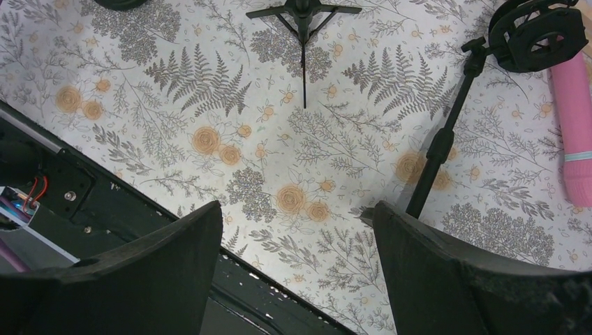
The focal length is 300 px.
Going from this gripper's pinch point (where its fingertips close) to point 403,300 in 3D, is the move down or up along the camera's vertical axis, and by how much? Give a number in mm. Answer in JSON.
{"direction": "down", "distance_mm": 28}

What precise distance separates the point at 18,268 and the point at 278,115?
0.439 metres

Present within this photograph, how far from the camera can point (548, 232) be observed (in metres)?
0.409

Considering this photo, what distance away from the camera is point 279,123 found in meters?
0.426

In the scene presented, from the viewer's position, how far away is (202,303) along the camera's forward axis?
12.0cm

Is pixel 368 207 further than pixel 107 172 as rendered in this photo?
No

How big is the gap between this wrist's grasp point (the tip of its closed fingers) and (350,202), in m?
0.282

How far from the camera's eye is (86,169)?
0.434 m

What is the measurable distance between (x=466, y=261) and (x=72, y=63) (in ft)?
1.819

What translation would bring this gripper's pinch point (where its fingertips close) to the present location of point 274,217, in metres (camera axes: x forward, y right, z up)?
(0.275, -0.033, -0.047)

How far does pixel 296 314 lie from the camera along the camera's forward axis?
42.0cm

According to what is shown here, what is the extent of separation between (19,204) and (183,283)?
19.87 inches

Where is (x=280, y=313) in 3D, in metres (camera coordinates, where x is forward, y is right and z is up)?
(0.421, -0.026, -0.199)

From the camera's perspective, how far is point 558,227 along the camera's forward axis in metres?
0.408

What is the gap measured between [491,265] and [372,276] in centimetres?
37.4

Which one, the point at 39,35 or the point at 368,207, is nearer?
the point at 368,207

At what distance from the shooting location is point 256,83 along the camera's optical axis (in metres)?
0.428

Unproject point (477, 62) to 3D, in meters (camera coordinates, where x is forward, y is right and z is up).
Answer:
(0.395, 0.236, 0.143)

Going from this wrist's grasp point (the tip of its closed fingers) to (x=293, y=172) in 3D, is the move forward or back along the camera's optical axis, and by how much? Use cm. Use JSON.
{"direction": "forward", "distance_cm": 27.5}

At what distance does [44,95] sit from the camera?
1.447 ft

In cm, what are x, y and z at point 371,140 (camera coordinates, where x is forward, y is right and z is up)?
(42.1, 10.0, 4.2)

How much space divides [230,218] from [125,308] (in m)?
0.365

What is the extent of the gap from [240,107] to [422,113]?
254 mm

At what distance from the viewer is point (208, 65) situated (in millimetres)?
432
